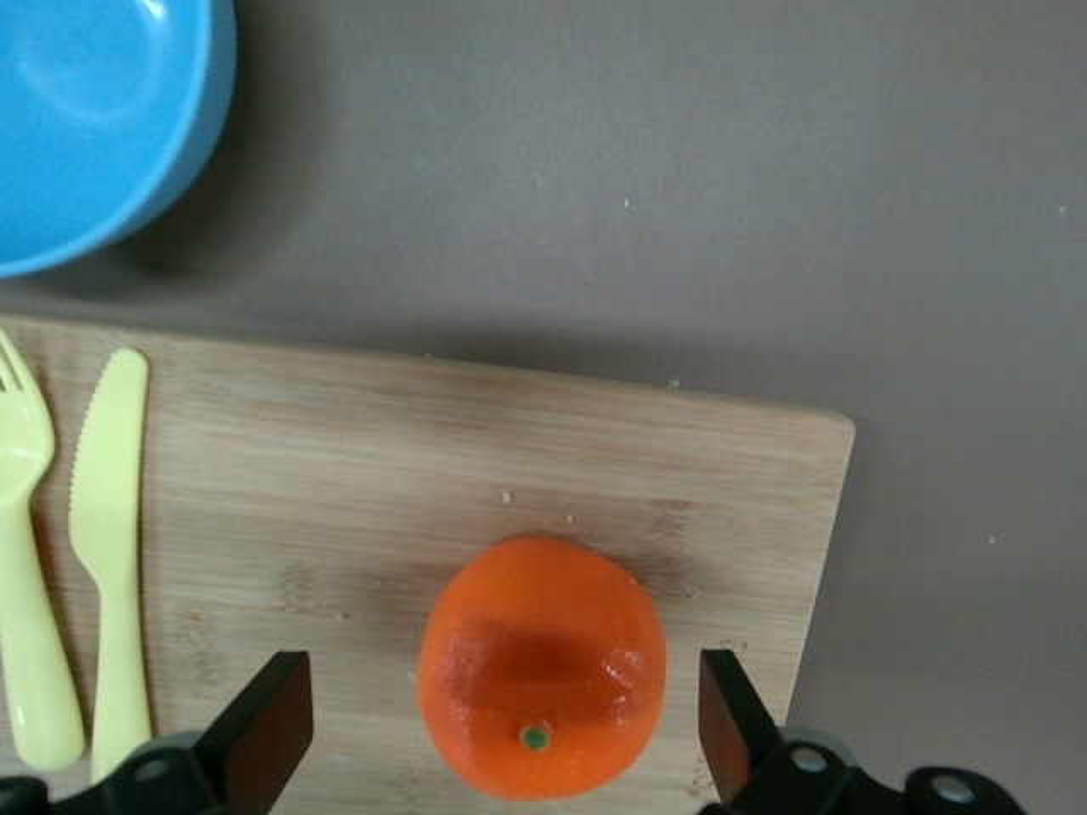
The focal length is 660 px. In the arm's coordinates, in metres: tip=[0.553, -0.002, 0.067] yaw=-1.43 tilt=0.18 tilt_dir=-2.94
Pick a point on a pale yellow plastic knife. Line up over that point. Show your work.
Pale yellow plastic knife: pixel (107, 544)
Spot straight below the gripper: (509, 639)
Offset right in the picture ≈ -0.134 m
Offset up in the picture ≈ 0.008 m
Picture right, in the arm's axes = (cos(yaw), sin(yaw)) = (cos(-1.43), sin(-1.43)) = (0.140, -0.990)
Picture up, in the arm's axes = (-sin(yaw), cos(yaw)) = (0.990, 0.140)
Move = offset right · picture right + offset up · picture up = -0.134 · (0.140, -0.990) + 0.008 · (0.990, 0.140) = (-0.011, 0.134) m
Target = tip + move = (0.553, -0.002) + (-0.011, 0.134) = (0.542, 0.132) m
Distance to move = √((-0.011)² + 0.134²) = 0.134 m
Lined up to begin with (within 0.02 m)? 0.134 ≥ 0.02, so no
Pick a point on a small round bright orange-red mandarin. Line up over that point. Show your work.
Small round bright orange-red mandarin: pixel (544, 666)
Spot straight below the gripper: (509, 639)
Offset right in the picture ≈ 0.009 m
Offset up in the picture ≈ -0.007 m
Picture right, in the arm's axes = (cos(yaw), sin(yaw)) = (cos(-1.43), sin(-1.43)) = (0.140, -0.990)
Picture up, in the arm's axes = (-sin(yaw), cos(yaw)) = (0.990, 0.140)
Move = offset right · picture right + offset up · picture up = 0.009 · (0.140, -0.990) + (-0.007) · (0.990, 0.140) = (-0.006, -0.010) m
Target = tip + move = (0.553, -0.002) + (-0.006, -0.010) = (0.547, -0.012) m
Distance to move = √((-0.006)² + (-0.010)²) = 0.012 m
Lined up to begin with (within 0.02 m)? 0.012 < 0.02, so yes
